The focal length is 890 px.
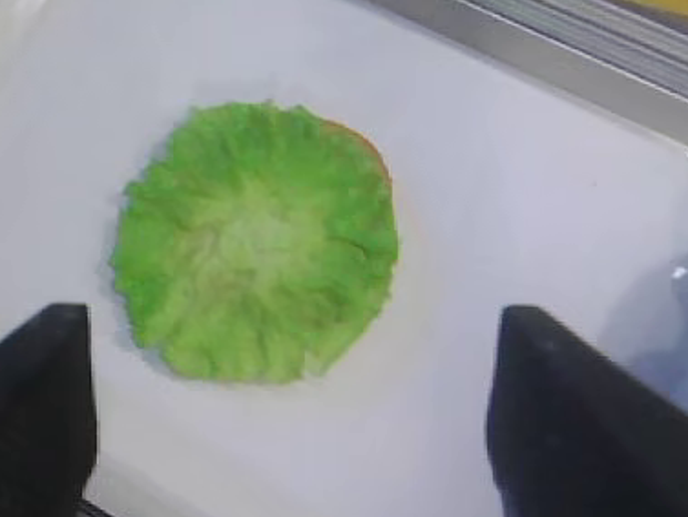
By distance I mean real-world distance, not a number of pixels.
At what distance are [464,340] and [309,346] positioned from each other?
0.216 ft

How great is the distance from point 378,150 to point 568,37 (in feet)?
0.299

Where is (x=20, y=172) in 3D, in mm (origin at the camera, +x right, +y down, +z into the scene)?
(-147, -39, 397)

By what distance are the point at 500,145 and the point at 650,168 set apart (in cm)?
6.2

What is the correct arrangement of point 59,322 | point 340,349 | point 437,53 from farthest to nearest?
point 437,53, point 340,349, point 59,322

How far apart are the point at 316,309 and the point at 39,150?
15.0 cm

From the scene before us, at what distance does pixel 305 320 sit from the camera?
0.363 m

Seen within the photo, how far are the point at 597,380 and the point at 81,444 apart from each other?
2.52 inches

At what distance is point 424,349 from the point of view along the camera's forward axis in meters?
0.378

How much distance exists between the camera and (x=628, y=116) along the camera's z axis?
38.1 cm

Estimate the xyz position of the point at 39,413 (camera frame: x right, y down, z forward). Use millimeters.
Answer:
(-34, 17, 99)

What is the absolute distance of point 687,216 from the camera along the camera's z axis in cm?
37.7

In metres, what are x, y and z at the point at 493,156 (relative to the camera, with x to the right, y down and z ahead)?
(0.064, -0.044, 0.385)

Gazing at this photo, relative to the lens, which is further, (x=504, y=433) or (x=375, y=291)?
(x=375, y=291)

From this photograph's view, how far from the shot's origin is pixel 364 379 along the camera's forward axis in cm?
37.8

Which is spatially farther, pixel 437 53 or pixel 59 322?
pixel 437 53

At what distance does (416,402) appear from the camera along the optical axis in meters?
0.376

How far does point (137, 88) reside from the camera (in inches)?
15.68

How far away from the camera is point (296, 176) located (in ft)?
1.211

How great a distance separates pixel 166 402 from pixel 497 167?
173 millimetres

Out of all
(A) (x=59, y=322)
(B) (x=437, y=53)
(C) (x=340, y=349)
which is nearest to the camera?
(A) (x=59, y=322)

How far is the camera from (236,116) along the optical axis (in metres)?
0.375
